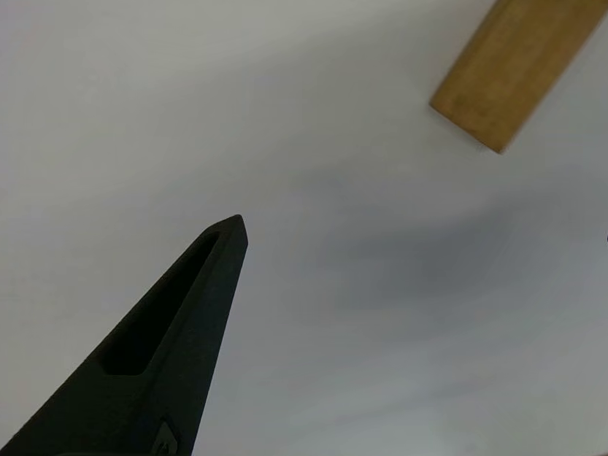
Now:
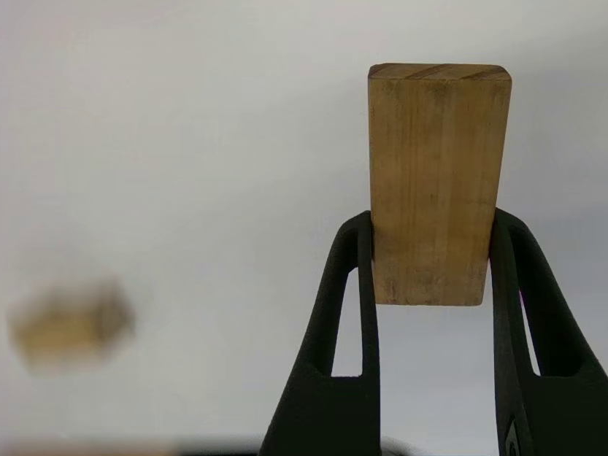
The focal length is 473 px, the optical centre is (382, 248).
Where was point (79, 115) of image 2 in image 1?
out of view
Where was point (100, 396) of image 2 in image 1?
out of view
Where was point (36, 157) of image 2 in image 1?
out of view
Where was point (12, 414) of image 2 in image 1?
out of view
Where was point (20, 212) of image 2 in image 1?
out of view
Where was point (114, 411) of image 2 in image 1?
out of view
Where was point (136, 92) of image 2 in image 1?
out of view
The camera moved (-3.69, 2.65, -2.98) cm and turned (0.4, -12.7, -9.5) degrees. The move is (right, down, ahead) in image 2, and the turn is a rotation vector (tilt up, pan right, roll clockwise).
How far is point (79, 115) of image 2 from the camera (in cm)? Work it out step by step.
Same point in image 1: out of view, so can't triangulate
Depth ≈ 27.5 cm
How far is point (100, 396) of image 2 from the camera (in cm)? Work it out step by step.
Same point in image 1: out of view, so can't triangulate
Depth ≈ 36.2 cm
